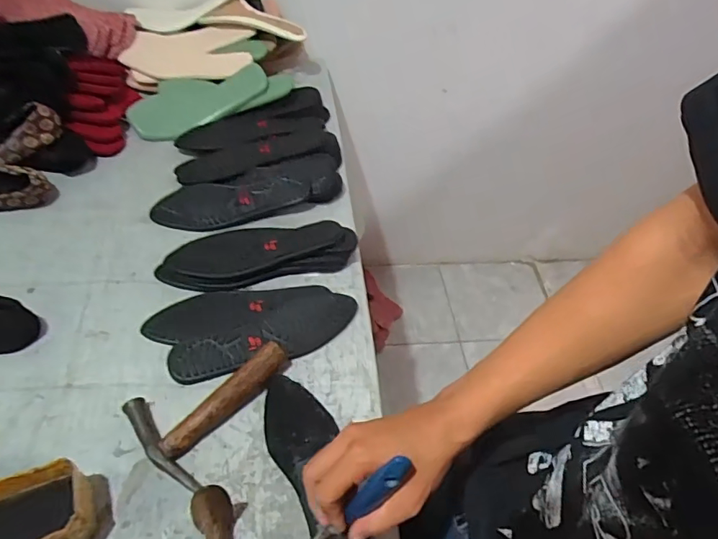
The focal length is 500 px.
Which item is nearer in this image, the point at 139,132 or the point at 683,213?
the point at 683,213

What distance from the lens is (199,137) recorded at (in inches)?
34.57

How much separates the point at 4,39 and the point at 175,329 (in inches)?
24.00

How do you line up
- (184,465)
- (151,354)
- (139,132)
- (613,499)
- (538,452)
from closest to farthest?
(613,499)
(538,452)
(184,465)
(151,354)
(139,132)

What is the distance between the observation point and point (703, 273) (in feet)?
1.154

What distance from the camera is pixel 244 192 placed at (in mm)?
778

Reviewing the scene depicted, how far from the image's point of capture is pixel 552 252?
6.033ft

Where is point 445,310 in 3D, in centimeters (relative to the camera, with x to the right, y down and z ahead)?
(29.1, 14.0, 168.9)

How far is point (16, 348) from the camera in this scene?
0.610 meters

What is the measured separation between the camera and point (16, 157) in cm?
76.0

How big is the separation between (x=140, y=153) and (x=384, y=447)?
67.3 centimetres

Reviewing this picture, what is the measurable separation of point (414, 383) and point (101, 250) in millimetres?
953

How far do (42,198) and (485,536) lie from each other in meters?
0.744

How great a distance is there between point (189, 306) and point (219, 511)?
281 millimetres

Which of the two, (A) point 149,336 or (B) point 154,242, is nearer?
(A) point 149,336

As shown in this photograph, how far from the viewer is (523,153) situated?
5.113 feet

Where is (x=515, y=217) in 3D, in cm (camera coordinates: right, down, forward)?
(53.9, -17.7, 172.1)

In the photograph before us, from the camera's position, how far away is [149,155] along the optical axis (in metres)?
0.841

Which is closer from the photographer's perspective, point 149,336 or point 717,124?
point 717,124

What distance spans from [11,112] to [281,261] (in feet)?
1.577

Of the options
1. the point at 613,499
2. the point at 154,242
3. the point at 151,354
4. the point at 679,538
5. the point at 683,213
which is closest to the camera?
the point at 679,538

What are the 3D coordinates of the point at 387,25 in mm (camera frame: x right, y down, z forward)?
(88, -743, 1528)

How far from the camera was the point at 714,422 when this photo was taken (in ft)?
0.768
